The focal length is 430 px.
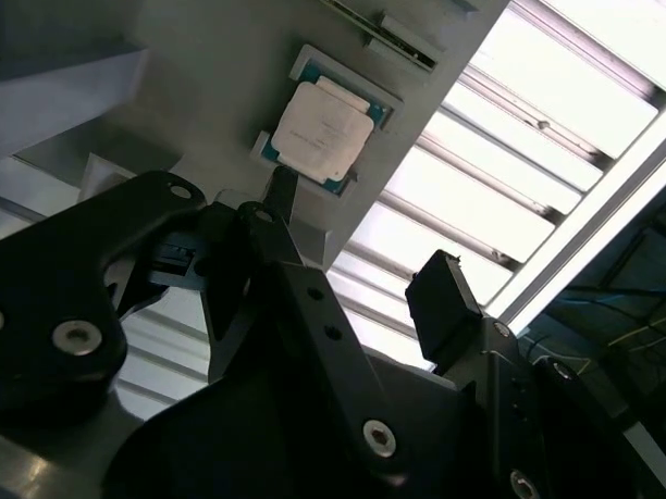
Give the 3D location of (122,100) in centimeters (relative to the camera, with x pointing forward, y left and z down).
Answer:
(21.8, 10.7, -7.6)

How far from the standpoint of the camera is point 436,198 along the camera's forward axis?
0.848 feet

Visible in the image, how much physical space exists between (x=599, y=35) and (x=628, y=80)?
3.1cm

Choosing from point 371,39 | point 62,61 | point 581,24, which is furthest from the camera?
point 581,24

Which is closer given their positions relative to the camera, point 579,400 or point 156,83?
point 579,400

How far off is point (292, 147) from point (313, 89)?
0.031 m

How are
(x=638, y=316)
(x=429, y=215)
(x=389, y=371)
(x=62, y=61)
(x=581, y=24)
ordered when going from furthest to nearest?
(x=638, y=316) → (x=429, y=215) → (x=581, y=24) → (x=62, y=61) → (x=389, y=371)

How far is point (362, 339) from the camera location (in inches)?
12.39

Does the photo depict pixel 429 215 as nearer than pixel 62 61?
No

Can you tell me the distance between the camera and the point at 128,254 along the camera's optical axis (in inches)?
3.29

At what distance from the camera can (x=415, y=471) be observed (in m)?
0.062

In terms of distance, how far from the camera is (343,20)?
208mm

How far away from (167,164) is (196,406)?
20.7cm

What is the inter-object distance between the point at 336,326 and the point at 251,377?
0.018m

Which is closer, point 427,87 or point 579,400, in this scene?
point 579,400

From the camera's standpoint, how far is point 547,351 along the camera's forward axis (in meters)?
1.398

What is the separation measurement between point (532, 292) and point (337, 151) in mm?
169

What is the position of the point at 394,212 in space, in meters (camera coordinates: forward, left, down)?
(0.263, -0.038, -0.023)

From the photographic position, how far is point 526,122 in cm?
23.6

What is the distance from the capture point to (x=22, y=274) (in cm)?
6.5

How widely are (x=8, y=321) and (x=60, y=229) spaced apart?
0.024 meters

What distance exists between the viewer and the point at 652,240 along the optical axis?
3.893 ft

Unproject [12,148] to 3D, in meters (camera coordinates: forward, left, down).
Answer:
(0.140, 0.105, -0.033)
